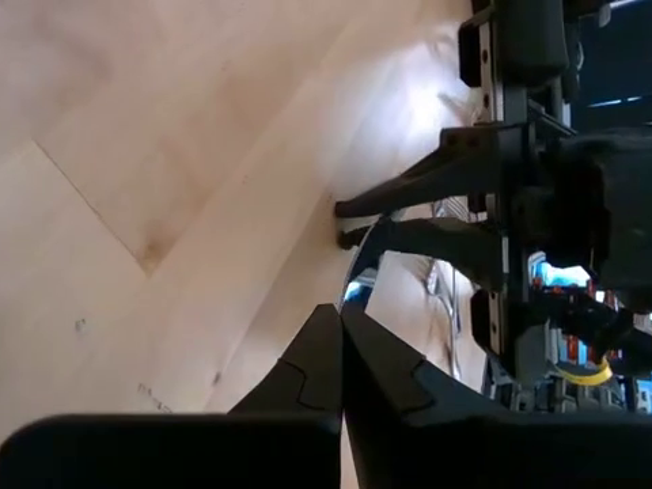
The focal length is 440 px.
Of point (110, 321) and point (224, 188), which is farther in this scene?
point (224, 188)

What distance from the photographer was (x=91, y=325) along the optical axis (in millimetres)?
105

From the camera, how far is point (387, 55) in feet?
0.971

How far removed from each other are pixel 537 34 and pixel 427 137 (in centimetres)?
17.6

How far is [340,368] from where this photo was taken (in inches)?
2.81

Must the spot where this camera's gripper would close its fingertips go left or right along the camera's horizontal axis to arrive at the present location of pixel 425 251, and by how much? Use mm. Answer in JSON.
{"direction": "right", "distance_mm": 48}

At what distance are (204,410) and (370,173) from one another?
16.9 cm

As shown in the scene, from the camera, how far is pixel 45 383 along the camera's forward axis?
9.4 centimetres

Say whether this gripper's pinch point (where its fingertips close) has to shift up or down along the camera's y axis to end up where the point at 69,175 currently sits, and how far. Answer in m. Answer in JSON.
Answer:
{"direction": "up", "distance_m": 0.037}

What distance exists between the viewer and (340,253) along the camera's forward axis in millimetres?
227

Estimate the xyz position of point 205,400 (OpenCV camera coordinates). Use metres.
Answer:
(-0.039, 0.050, 0.139)

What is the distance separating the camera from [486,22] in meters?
0.199

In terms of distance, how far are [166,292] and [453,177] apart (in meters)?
0.138

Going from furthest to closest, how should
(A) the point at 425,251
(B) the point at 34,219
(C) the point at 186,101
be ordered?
(A) the point at 425,251
(C) the point at 186,101
(B) the point at 34,219

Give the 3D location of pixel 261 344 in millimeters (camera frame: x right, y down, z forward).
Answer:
(-25, 38, 167)

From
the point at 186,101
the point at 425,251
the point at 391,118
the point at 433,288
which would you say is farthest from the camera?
the point at 433,288

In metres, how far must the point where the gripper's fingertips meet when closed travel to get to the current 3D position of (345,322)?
0.018

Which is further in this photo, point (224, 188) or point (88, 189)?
point (224, 188)

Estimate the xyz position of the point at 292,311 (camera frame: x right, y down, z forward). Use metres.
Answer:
(-0.014, 0.029, 0.187)

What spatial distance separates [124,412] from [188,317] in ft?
0.106

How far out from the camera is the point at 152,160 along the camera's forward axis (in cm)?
12.3

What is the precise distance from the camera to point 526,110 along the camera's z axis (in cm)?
20.3

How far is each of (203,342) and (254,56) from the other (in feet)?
0.352

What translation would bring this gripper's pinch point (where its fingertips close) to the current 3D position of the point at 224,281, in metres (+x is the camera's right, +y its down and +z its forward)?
(-0.037, -0.007, 0.039)

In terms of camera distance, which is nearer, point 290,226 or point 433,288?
point 290,226

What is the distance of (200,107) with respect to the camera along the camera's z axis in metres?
0.140
